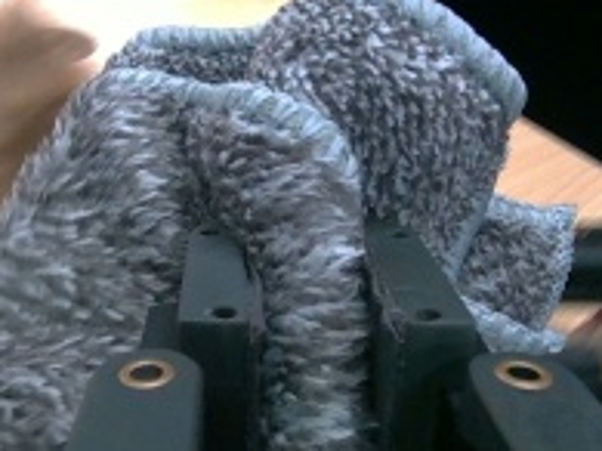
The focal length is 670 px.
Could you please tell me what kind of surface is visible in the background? A light brown surface that looks like wood is visible in the background.
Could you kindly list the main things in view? A fluffy grey cloth with a blue-grey stitched edge, dark gripper jaws and a light brown surface are in view.
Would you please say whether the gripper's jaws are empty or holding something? The jaws have part of a fluffy grey cloth between them.
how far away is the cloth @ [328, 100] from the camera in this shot 4.5 inches.
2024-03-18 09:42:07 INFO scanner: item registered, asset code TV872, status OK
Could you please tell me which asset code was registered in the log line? TV872
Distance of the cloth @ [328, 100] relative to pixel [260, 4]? 19.5 inches.
